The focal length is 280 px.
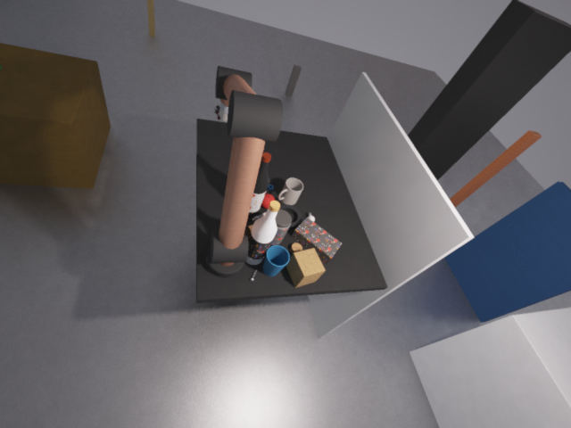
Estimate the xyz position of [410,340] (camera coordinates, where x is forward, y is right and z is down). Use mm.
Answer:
(1889, 847, 853)

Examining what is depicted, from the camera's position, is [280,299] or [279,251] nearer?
[279,251]

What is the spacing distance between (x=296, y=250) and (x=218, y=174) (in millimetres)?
478

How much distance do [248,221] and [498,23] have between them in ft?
6.279

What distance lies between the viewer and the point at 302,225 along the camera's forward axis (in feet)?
3.641

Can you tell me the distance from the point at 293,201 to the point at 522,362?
1.228 meters

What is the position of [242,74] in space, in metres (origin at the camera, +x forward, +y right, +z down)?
(0.896, -0.139, -0.448)

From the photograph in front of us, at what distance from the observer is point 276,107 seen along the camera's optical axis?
0.607 metres

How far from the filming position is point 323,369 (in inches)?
63.28

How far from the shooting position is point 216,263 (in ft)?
3.029

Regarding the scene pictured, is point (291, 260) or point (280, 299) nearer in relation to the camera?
point (291, 260)

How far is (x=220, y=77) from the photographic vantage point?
870mm

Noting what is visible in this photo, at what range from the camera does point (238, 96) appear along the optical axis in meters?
0.583

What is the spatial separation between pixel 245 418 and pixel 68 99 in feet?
6.355

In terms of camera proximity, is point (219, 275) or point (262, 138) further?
point (219, 275)

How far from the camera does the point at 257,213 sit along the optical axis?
3.694 feet

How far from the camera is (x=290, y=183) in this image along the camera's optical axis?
4.020 feet
